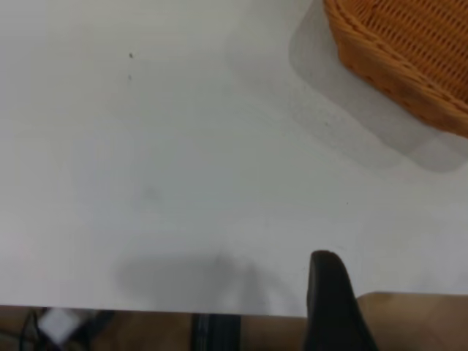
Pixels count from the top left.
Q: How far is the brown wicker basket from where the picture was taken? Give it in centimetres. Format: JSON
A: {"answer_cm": 43.5}
